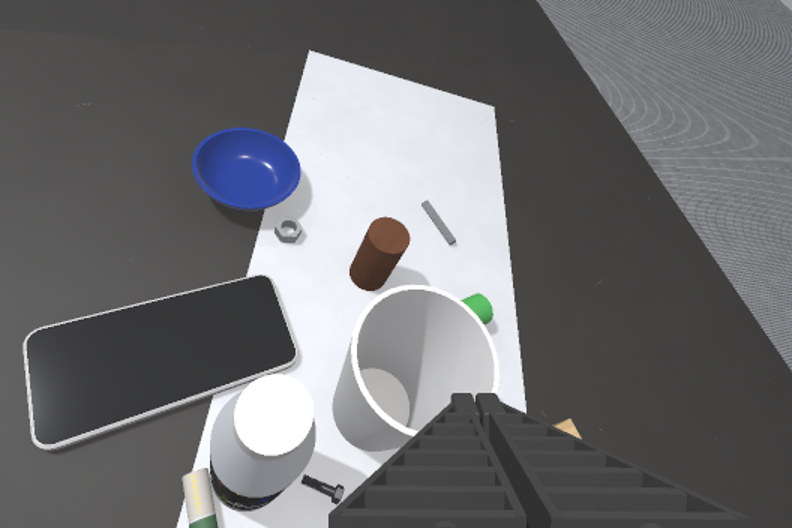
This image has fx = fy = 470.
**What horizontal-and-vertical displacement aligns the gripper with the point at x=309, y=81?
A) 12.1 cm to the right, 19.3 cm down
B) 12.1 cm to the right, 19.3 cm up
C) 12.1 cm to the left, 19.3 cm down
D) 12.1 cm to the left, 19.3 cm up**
D

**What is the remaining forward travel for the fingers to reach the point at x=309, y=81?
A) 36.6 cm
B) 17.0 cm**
A

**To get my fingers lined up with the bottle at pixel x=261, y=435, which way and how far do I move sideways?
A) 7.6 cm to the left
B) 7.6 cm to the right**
A

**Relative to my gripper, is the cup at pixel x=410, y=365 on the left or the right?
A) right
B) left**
B

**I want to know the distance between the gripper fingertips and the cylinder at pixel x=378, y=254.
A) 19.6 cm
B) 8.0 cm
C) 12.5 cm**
A

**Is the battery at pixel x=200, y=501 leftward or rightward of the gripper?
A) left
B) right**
A

